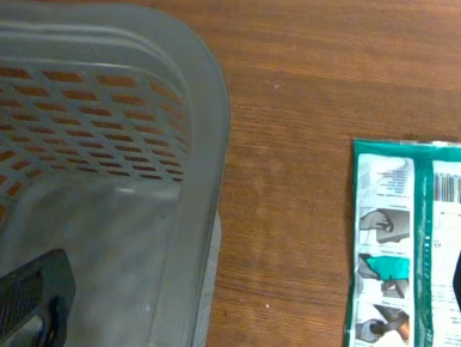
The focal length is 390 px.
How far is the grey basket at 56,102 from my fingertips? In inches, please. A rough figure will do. 9 inches
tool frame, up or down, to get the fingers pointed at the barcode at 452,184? down
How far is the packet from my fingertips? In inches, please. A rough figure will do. 15 inches
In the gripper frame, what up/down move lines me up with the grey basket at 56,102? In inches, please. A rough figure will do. 1 inch down
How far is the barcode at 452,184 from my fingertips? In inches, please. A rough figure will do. 15 inches
